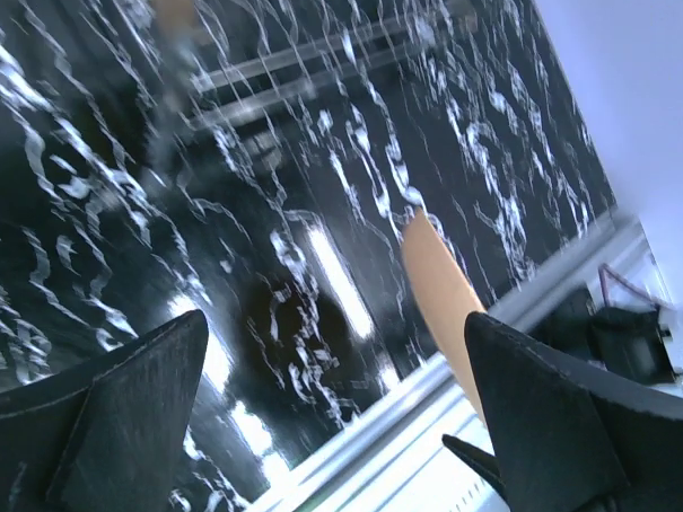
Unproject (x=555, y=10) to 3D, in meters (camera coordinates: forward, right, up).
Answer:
(0.687, 0.336, 0.384)

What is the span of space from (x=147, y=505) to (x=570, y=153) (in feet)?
2.41

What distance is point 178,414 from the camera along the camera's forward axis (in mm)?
120

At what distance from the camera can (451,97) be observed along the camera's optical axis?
1.861 ft

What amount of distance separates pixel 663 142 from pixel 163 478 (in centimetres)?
79.5

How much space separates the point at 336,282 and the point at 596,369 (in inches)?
14.14

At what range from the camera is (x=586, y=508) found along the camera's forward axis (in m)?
0.08

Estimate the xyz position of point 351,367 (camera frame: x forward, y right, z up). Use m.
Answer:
(0.443, 0.010, -0.113)

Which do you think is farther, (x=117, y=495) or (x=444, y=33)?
(x=444, y=33)

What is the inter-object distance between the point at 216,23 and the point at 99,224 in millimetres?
225

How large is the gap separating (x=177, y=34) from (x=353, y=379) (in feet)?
1.21

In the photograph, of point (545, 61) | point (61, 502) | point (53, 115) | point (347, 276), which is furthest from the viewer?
point (545, 61)

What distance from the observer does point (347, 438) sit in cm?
42.9

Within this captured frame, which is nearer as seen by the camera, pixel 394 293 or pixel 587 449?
pixel 587 449

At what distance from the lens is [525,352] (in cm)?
10.3

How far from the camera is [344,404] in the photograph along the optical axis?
1.420 feet

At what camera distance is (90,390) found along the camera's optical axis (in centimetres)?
7.9

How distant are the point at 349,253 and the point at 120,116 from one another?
243mm

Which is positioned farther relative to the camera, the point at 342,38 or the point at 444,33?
the point at 444,33

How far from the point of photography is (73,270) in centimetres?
33.9

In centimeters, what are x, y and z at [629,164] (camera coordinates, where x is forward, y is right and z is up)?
(70.4, 46.6, 14.9)

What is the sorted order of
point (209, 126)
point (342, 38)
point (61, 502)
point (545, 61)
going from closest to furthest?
point (61, 502), point (209, 126), point (342, 38), point (545, 61)

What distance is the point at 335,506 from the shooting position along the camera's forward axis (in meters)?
0.41
